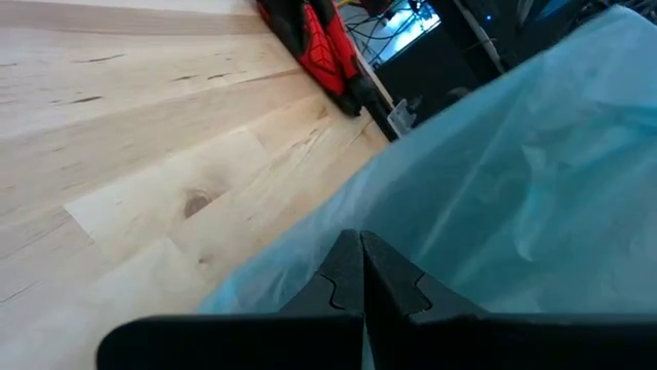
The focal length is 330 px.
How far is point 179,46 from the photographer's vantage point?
30.9 cm

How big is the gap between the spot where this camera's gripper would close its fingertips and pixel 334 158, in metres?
0.329

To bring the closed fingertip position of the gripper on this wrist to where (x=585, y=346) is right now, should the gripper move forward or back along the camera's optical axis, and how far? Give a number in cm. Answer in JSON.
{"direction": "back", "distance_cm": 7.3}

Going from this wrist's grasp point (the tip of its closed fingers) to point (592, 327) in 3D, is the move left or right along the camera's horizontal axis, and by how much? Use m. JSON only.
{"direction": "right", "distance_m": 0.018}

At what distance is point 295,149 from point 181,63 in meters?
0.140

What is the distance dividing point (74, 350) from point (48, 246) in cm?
5.4

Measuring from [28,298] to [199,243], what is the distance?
94 mm

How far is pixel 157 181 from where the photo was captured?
22.9cm

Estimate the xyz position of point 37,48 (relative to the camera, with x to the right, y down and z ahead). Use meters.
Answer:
(-0.186, -0.089, 0.209)

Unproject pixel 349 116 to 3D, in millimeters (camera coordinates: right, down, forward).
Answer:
(30, -115, 534)

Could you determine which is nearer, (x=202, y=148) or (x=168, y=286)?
(x=168, y=286)

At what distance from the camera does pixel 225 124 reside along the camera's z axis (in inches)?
12.13

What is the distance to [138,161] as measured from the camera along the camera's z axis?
22.5 cm

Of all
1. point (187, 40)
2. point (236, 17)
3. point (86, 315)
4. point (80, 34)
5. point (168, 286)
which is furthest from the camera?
point (236, 17)

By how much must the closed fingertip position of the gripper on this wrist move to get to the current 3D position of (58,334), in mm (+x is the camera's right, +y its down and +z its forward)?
(-138, 49, 45)

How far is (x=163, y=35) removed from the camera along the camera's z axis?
30.1 cm

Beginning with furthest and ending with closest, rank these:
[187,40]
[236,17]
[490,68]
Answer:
[490,68]
[236,17]
[187,40]

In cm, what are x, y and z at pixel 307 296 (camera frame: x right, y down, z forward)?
(-0.4, 2.0, 6.3)

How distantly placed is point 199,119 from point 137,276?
0.145 metres

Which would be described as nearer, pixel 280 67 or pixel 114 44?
pixel 114 44

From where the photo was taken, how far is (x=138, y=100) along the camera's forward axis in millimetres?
248

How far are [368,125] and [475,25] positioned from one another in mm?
507

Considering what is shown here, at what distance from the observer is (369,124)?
0.582 metres

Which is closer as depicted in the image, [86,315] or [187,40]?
[86,315]

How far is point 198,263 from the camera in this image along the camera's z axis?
224 millimetres

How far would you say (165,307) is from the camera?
0.195 m
